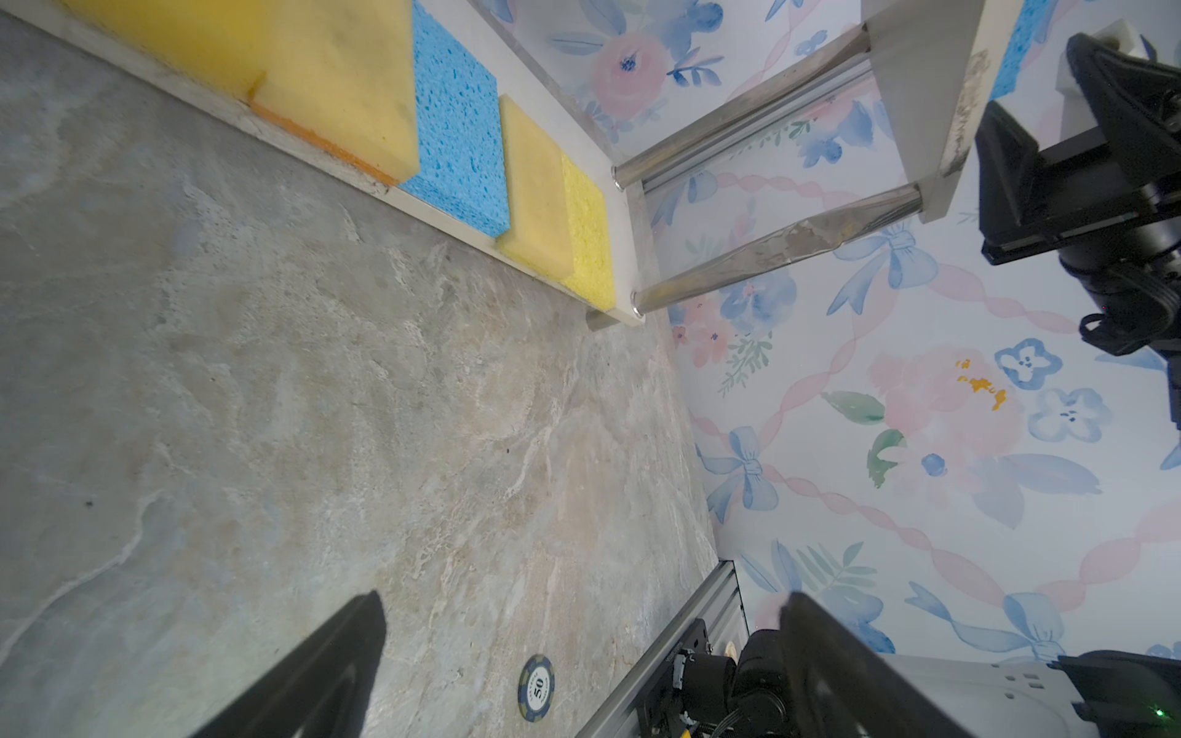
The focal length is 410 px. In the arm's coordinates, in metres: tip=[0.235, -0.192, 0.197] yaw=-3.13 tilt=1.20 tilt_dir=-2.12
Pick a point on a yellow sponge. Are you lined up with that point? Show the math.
Yellow sponge: pixel (535, 242)
Where the gripper would land if lowered straight down: (251, 608)
Offset right in the image ≈ 0.084 m
Offset up in the image ≈ 0.221 m
Image right, in the arm's axes = (cos(yaw), sin(yaw)) = (cos(-3.13), sin(-3.13)) = (-1.000, -0.012)
Image up, in the arm's axes = (-sin(yaw), cos(yaw)) = (0.012, -1.000)
Move = offset right · image right + offset up · image up = 0.084 · (-1.000, -0.012) + 0.221 · (0.012, -1.000) = (-0.081, -0.222) m
New position = tip + move = (0.235, -0.192) + (-0.081, -0.222) = (0.154, -0.414) m
Distance to move = √((-0.081)² + (-0.222)²) = 0.236 m
Lined up (within 0.02 m)? 0.236 ≥ 0.02, so no
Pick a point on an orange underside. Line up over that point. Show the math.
Orange underside: pixel (280, 121)
Where the gripper would land if lowered straight down: (251, 608)
Offset right in the image ≈ -0.067 m (as if seen from straight overhead; perspective puts the point's pixel right of the landing spot)
Offset up in the image ≈ 0.182 m
Image right, in the arm's axes = (cos(yaw), sin(yaw)) = (cos(-3.13), sin(-3.13)) = (-1.000, -0.012)
Image up, in the arm's axes = (-sin(yaw), cos(yaw)) = (0.012, -1.000)
Move = offset right · image right + offset up · image up = -0.067 · (-1.000, -0.012) + 0.182 · (0.012, -1.000) = (0.069, -0.181) m
New position = tip + move = (0.235, -0.192) + (0.069, -0.181) = (0.304, -0.373) m
Distance to move = √(0.069² + (-0.181)²) = 0.194 m
Lined up before moving (within 0.02 m)? 0.194 ≥ 0.02, so no
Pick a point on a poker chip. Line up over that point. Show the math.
Poker chip: pixel (535, 687)
Where the gripper would land if lowered straight down: (251, 608)
Offset right in the image ≈ 0.204 m
Offset up in the image ≈ -0.057 m
Image right, in the arm's axes = (cos(yaw), sin(yaw)) = (cos(-3.13), sin(-3.13)) = (-1.000, -0.012)
Image up, in the arm's axes = (-sin(yaw), cos(yaw)) = (0.012, -1.000)
Move = offset right · image right + offset up · image up = 0.204 · (-1.000, -0.012) + (-0.057) · (0.012, -1.000) = (-0.205, 0.055) m
New position = tip + move = (0.235, -0.192) + (-0.205, 0.055) = (0.030, -0.137) m
Distance to move = √((-0.205)² + 0.055²) = 0.212 m
Lined up before moving (within 0.02 m)? 0.212 ≥ 0.02, so no
